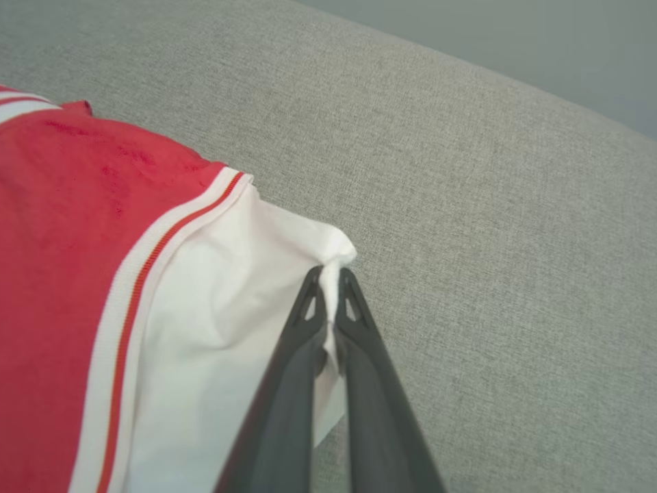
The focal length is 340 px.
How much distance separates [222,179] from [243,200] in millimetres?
16

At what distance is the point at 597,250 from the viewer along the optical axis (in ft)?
0.660

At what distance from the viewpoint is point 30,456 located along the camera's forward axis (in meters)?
0.110

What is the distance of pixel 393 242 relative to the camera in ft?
0.583

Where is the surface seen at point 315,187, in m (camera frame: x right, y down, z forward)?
(-0.007, -0.032, 0.182)

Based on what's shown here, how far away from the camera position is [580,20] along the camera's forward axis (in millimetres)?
338

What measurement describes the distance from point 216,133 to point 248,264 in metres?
0.089

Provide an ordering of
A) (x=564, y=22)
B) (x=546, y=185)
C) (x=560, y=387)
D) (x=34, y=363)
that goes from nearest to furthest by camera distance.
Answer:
(x=34, y=363)
(x=560, y=387)
(x=546, y=185)
(x=564, y=22)

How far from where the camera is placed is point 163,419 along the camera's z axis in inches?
4.82

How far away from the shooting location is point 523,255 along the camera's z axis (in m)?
0.190

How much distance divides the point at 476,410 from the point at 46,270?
197 millimetres

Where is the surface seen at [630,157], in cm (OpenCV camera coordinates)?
(21.9, -6.4, 24.2)

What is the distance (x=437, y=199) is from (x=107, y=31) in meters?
0.229

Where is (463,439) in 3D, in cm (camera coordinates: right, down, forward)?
(6.1, 8.7, 15.2)

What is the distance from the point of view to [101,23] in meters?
0.202

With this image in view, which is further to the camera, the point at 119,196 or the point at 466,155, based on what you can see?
the point at 466,155

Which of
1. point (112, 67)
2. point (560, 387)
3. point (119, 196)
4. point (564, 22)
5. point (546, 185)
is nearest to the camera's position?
point (119, 196)

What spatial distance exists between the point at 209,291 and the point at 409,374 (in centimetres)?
9.8

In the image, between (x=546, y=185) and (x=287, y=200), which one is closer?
(x=287, y=200)

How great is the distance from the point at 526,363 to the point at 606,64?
1.261 feet

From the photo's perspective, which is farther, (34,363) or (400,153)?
(400,153)

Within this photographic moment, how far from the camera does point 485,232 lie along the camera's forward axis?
19.0cm

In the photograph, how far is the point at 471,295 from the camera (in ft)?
0.574
